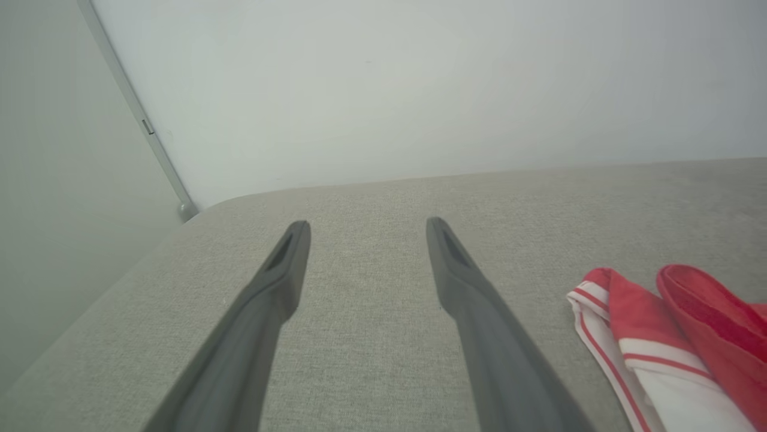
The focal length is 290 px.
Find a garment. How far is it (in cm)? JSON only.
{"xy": [672, 396], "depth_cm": 14.1}
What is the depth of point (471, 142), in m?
0.631
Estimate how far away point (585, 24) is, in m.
0.494
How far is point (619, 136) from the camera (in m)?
0.580
